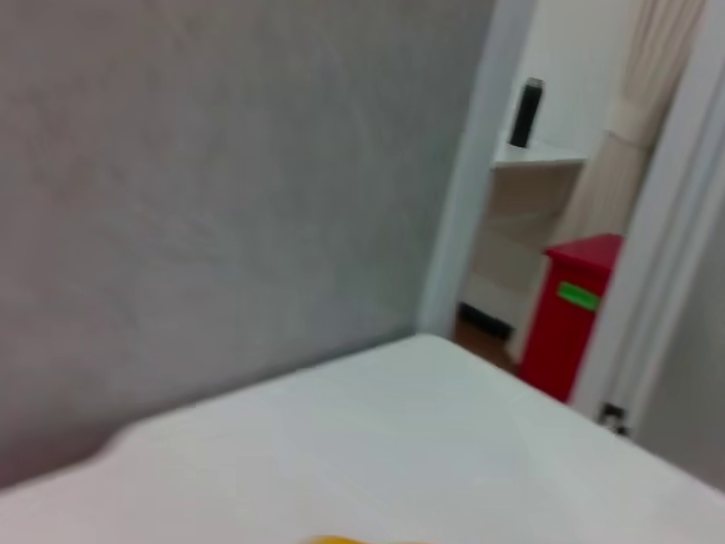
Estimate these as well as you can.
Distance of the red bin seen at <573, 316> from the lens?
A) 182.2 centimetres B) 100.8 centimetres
A
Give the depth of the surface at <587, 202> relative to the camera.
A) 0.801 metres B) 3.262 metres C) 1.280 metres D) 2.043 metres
D
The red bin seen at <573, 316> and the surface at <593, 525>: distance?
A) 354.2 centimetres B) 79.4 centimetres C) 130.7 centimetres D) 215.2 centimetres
C
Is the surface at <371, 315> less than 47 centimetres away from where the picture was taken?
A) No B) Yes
A
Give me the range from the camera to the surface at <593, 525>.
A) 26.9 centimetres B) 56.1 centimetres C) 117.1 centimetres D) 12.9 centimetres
B
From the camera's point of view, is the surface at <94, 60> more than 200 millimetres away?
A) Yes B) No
A
